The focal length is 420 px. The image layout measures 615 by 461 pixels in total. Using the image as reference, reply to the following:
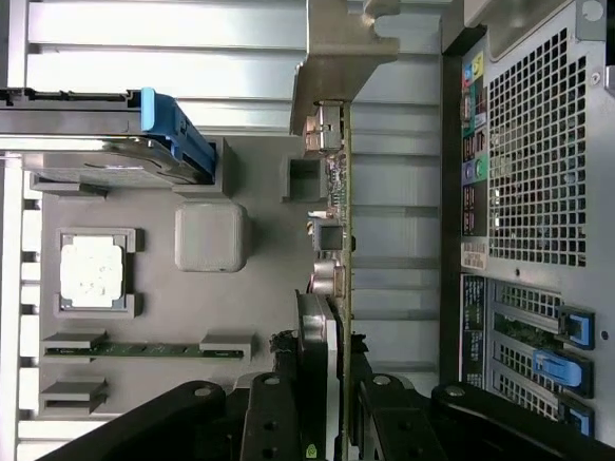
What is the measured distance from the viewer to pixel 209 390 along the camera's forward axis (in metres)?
0.10

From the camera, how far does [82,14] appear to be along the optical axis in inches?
12.22

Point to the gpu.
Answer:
[343, 211]

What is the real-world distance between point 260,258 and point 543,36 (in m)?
0.22

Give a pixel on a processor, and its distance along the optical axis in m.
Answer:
(93, 271), 0.289 m

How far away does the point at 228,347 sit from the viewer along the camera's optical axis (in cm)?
28.6

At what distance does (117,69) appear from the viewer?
0.31m

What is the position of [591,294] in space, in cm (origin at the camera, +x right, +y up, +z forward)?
(11.9, -2.7, 17.7)

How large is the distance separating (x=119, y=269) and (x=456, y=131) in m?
0.26

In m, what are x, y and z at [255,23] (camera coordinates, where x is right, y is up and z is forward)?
(-0.040, 0.160, 0.318)

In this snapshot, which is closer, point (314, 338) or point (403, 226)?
point (314, 338)

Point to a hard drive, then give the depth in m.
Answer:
(85, 142), 0.161 m

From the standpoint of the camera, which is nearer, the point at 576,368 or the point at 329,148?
the point at 329,148

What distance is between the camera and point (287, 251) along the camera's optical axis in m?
0.31

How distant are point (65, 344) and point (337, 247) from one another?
0.23 metres

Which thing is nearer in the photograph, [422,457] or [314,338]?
[422,457]

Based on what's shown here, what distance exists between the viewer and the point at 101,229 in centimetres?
29.3

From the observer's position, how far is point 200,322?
309 mm

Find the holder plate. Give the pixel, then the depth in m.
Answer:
(260, 317), 0.312 m

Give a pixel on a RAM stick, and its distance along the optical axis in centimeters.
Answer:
(143, 349), 29.2 centimeters

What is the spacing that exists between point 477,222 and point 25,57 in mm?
356

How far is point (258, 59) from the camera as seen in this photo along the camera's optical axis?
318 mm
